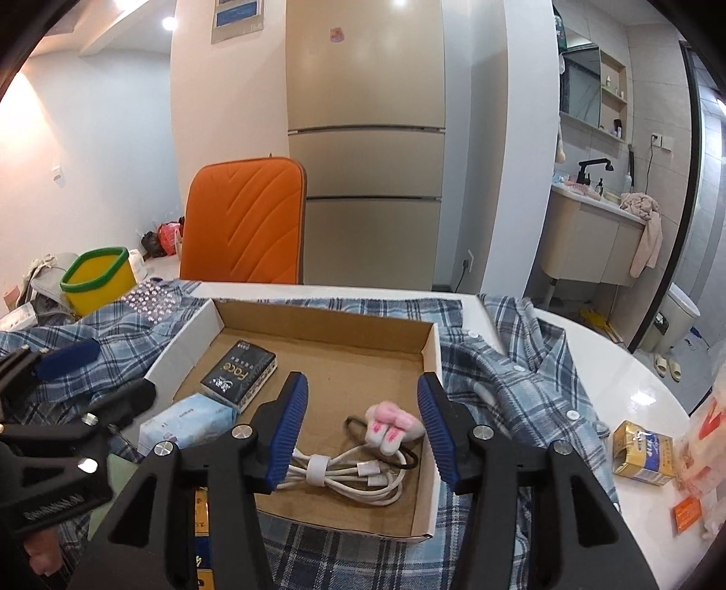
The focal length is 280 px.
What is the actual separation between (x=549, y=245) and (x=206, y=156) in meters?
1.853

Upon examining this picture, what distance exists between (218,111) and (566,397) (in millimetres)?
1737

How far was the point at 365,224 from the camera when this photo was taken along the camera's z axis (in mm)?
946

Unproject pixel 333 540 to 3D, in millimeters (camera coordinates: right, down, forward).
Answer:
(-19, 151, 132)

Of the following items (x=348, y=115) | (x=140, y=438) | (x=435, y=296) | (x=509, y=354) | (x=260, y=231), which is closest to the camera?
(x=140, y=438)

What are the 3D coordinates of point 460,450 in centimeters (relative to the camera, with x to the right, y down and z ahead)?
(2.8, 4.2, 6.9)

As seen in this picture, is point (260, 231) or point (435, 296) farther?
point (260, 231)

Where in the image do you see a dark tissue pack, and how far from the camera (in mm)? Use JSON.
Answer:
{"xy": [240, 376], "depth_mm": 217}

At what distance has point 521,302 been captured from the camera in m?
0.322

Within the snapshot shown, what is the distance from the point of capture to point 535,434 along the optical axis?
15.5cm

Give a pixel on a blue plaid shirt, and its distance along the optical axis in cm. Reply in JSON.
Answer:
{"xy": [522, 385], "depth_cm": 19.4}

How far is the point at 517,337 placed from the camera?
27.9 centimetres

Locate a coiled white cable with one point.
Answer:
[349,476]

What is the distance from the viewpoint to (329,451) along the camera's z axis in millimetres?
188

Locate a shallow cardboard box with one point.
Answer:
[431, 363]

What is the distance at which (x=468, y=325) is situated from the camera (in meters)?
0.317

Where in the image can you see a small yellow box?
(642, 454)

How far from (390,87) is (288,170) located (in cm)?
60.3

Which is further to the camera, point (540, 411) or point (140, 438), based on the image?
point (540, 411)

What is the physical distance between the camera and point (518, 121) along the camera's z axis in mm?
732

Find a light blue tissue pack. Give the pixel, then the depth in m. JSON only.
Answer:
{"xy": [186, 420], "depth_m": 0.161}

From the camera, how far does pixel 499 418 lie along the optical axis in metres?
0.180

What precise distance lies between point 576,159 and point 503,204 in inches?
32.56
